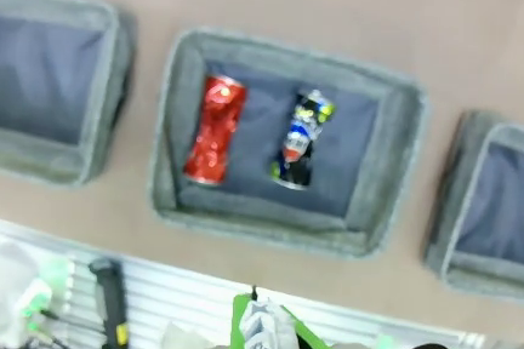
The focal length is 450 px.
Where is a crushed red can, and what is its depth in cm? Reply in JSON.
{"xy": [225, 93], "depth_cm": 48.0}
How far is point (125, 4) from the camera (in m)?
0.50
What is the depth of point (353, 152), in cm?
54.2
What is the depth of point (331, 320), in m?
0.78
